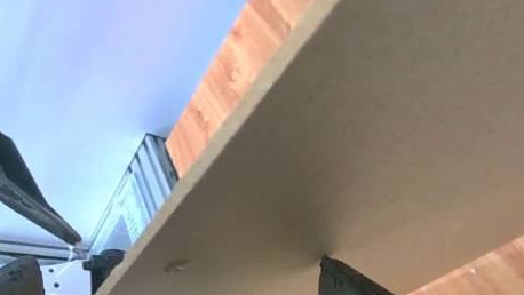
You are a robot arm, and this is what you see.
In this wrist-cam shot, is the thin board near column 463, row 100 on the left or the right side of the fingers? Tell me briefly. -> Right, that's it.
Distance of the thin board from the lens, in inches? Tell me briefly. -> 3.7 in, roughly.
